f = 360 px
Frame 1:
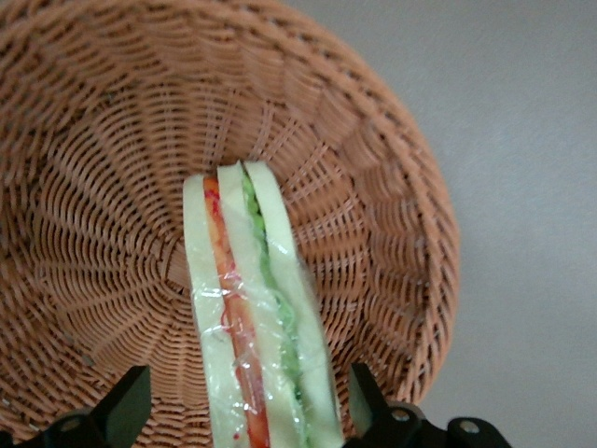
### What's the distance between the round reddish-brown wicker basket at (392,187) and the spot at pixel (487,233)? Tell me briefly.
Close to 8.8 cm.

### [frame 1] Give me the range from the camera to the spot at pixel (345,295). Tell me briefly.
Around 22.2 cm.

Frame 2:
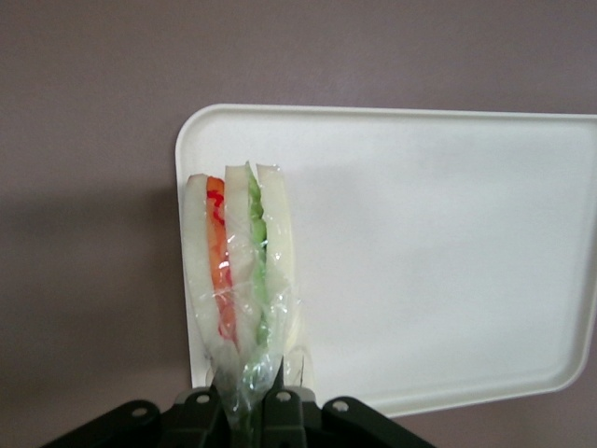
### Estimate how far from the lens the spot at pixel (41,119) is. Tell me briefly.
Somewhere near 23.3 cm.

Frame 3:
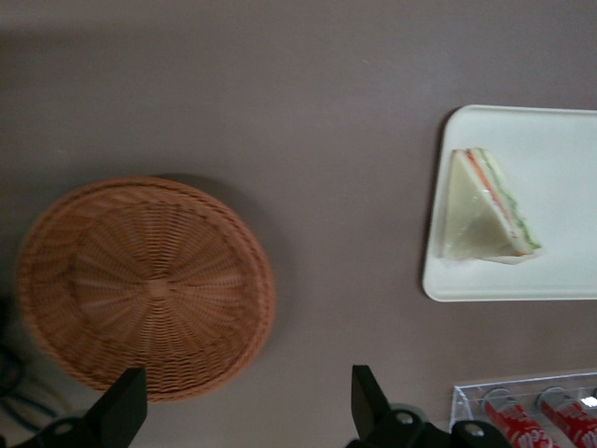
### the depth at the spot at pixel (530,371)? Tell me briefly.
Maybe 57.5 cm.

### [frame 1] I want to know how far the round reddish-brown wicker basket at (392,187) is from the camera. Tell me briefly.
17.5 cm or so.

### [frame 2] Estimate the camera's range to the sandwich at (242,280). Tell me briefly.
Maybe 13.5 cm.

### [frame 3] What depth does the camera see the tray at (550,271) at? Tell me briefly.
Looks like 52.5 cm.

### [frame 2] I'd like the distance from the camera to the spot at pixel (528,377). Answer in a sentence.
It's 36.3 cm away.

